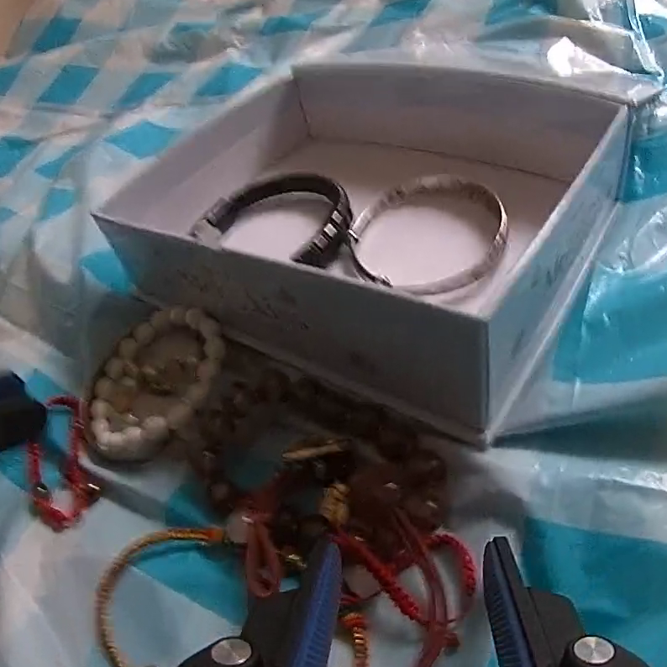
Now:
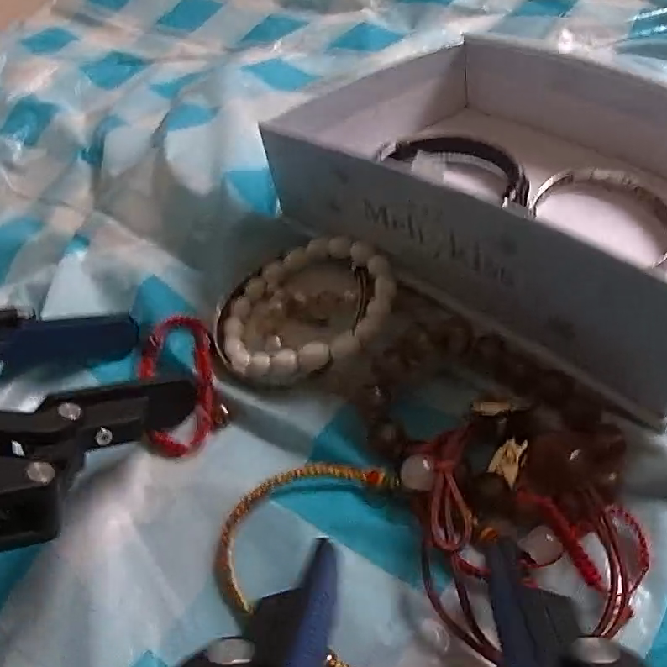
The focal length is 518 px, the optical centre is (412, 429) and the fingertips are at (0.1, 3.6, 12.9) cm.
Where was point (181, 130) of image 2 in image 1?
[51, 218]
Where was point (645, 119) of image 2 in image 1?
[479, 111]
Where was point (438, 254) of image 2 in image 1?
[248, 311]
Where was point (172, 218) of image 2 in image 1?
[45, 309]
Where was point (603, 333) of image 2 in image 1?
[394, 362]
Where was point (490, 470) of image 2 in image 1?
[317, 513]
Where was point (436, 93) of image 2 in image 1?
[272, 133]
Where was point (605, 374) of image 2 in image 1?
[416, 399]
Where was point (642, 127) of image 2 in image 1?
[477, 119]
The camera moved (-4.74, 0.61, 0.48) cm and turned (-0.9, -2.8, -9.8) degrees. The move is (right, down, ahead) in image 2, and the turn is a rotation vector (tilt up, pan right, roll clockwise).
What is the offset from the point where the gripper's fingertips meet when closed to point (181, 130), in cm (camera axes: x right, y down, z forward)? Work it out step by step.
Match in image 1: (51, 218)
Lens distortion: too large to triangulate
Depth: about 21.8 cm
Right of the camera: about -12.1 cm
Down from the camera: about -15.6 cm
From the fingertips = (right, down, depth) - fingertips = (-12.1, -15.6, 21.8) - (0.1, 3.6, 12.9) = (-12.2, -19.2, 8.9) cm
If I closed now, would that point be between the fingertips? no
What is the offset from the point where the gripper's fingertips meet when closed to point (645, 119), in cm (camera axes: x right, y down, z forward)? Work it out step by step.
Match in image 1: (479, 111)
Lens distortion: too large to triangulate
Depth: about 19.2 cm
Right of the camera: about 10.9 cm
Down from the camera: about -14.5 cm
From the fingertips = (right, down, depth) - fingertips = (10.9, -14.5, 19.2) - (0.1, 3.6, 12.9) = (10.8, -18.1, 6.3) cm
If I closed now, would that point be between the fingertips? no
